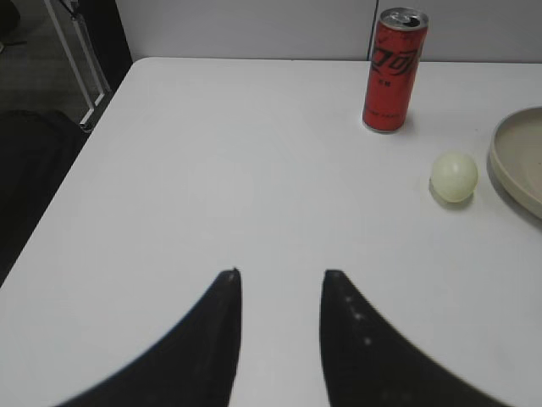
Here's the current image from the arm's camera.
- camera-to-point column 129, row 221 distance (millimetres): 431
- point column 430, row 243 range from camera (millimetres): 389
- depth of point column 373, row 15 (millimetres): 585
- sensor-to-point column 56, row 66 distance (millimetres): 2217
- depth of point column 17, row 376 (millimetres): 335
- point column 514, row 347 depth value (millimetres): 320
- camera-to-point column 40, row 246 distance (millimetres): 418
